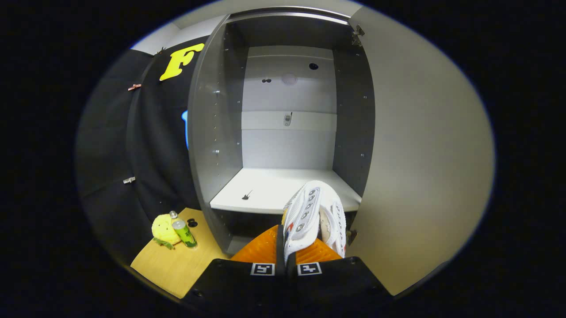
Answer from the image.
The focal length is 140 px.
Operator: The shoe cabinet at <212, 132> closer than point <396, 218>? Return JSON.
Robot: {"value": false}
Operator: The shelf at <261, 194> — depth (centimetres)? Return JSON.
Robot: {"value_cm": 34.1}
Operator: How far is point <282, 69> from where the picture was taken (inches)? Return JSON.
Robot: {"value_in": 17.1}
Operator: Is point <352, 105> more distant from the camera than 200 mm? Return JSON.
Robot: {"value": true}
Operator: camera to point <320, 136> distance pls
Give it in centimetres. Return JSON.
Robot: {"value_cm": 52.1}
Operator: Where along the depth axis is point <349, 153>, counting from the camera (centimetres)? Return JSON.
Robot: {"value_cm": 40.9}
